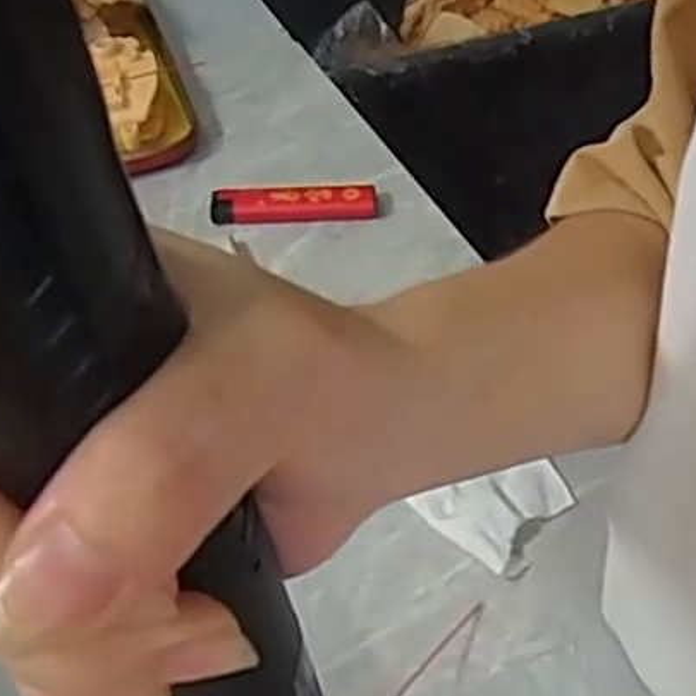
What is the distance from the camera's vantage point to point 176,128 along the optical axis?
523mm

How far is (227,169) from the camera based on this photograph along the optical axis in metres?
0.519

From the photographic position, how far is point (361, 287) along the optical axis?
466mm

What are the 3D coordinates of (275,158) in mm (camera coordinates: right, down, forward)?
(-38, -98, 526)

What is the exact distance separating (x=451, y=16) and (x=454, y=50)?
15.39 inches

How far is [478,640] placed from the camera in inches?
13.82

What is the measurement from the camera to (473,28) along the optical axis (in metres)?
1.079

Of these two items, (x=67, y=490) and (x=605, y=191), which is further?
(x=605, y=191)

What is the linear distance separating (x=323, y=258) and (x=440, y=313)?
26.2cm

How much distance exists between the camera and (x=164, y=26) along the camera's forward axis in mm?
604

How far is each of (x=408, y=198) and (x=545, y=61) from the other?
0.290m

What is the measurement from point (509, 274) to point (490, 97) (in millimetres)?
513

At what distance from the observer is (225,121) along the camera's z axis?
0.547 metres

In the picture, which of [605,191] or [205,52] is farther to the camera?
[205,52]

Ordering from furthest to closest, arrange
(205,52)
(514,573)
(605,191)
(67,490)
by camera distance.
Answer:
(205,52) > (514,573) > (605,191) > (67,490)

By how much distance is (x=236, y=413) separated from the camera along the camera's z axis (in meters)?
0.140

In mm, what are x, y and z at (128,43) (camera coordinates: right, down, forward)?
(-122, -169, 552)

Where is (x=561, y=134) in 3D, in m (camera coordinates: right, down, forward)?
(0.164, -0.166, 0.792)

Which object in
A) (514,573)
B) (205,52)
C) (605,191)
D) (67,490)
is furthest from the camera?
(205,52)

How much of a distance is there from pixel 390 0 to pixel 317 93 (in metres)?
0.563

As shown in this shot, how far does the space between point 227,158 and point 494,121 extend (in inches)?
11.38

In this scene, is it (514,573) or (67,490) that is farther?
(514,573)

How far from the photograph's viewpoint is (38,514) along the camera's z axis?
0.138 metres
